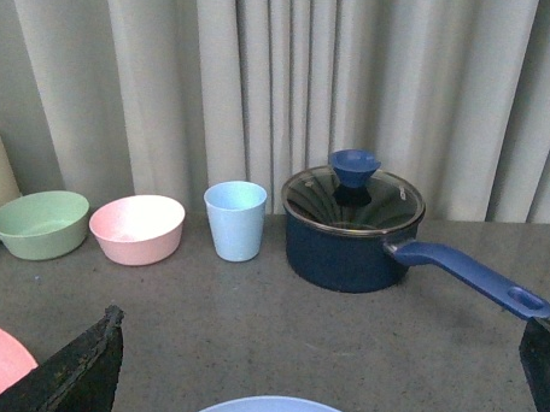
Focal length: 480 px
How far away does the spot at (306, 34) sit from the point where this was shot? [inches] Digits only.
22.4
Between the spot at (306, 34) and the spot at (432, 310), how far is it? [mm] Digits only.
346
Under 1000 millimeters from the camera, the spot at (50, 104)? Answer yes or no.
Yes
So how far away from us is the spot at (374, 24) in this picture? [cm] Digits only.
59.2
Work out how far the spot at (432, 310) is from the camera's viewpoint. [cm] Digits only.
51.9
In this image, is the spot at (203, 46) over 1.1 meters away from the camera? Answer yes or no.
No
